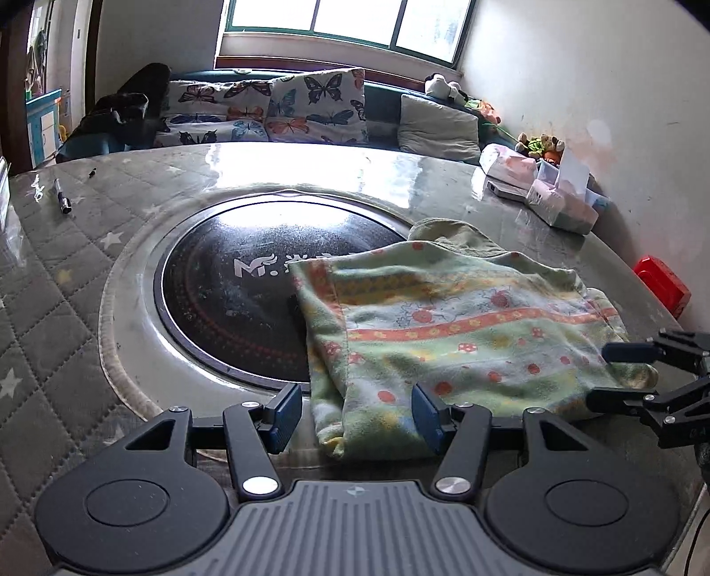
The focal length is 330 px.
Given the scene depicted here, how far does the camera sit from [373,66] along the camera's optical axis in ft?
6.991

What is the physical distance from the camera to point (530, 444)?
0.071 metres

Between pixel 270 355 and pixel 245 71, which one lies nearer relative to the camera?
pixel 270 355

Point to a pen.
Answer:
[62, 202]

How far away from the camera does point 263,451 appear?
7.4cm

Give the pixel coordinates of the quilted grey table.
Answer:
(67, 275)

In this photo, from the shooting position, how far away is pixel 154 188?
310 millimetres

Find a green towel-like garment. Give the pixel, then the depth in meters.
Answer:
(444, 328), 0.213 meters

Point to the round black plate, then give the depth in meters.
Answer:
[231, 293], 0.222 meters

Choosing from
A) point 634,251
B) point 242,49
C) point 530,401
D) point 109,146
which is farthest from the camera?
point 242,49

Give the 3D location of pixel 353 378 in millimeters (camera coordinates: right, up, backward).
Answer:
(-2, -34, -166)

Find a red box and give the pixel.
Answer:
[661, 284]

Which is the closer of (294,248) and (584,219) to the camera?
(294,248)

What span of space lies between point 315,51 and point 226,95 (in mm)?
1085

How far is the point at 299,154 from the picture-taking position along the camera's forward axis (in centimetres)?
45.8

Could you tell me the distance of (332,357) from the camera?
183mm

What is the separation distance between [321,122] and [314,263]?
68.06 inches

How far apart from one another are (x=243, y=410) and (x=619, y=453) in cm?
26.3

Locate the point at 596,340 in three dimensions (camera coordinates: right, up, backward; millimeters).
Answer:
(219, -27, -243)

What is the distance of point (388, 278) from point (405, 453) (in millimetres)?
130

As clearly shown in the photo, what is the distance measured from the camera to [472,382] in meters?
0.172

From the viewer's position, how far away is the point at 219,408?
0.156m
